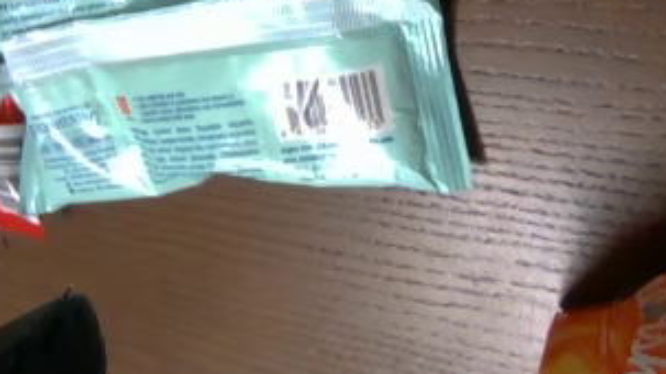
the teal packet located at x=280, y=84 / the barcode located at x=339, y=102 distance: 1.5 centimetres
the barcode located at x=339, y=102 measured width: 1.4 centimetres
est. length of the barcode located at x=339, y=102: 2.5 centimetres
